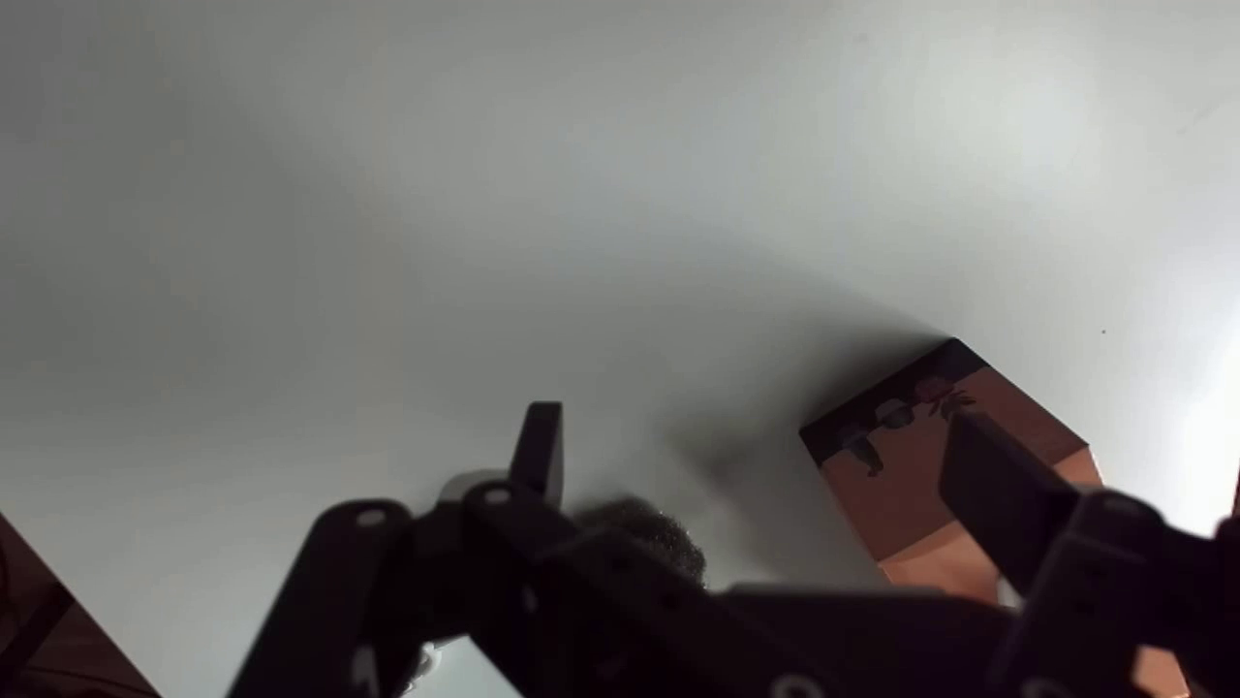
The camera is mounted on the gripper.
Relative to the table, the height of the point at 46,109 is 0 centimeters.
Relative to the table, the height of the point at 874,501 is 9 centimeters.
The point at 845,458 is 5 centimeters above the table.
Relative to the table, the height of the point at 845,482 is 6 centimeters.
